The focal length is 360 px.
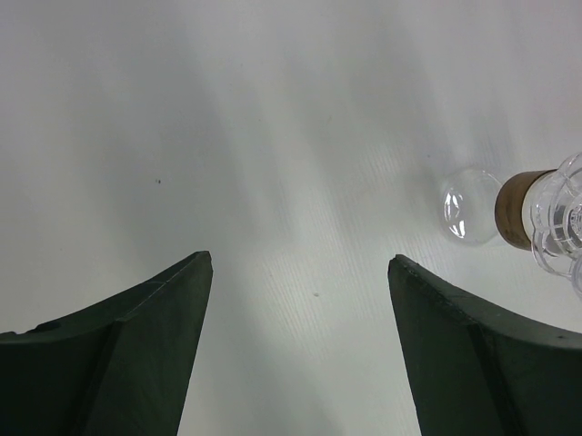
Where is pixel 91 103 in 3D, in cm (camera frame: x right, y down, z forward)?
(-18.5, -10.5, 31.9)

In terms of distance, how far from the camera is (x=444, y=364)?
0.298 feet

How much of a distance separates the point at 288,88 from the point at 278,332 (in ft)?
0.799

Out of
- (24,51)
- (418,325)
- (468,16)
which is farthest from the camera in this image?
(468,16)

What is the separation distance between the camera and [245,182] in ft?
1.131

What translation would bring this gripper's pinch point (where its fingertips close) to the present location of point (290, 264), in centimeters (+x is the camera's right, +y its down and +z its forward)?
(-0.6, 2.7, 20.8)

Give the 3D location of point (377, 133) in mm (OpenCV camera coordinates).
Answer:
(84, -86, 362)

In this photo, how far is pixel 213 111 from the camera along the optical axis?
1.101 ft

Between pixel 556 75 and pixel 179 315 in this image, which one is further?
pixel 556 75

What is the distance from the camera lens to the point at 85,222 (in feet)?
1.065

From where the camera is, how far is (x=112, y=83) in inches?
12.61

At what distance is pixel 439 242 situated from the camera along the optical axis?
1.250 feet

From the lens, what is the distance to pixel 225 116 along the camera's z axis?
0.338 m

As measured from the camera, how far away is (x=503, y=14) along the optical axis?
37.4cm

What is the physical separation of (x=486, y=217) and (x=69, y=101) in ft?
1.419

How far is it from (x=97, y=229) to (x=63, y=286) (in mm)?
62

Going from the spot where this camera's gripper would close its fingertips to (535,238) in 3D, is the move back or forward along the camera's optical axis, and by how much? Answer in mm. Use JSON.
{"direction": "forward", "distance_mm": 121}

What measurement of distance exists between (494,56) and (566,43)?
8.9 cm

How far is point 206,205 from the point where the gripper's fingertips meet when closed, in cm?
21.2

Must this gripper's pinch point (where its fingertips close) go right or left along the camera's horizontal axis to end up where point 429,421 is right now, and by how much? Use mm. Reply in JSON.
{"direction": "right", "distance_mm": 38}

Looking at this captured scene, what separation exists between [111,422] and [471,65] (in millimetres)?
426

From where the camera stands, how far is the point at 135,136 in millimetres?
326

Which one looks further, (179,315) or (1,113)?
(1,113)

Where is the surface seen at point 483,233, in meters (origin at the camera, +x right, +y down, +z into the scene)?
(0.207, 0.017, 0.388)

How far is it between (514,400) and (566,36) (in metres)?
0.476

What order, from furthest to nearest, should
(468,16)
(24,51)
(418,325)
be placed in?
(468,16) → (24,51) → (418,325)
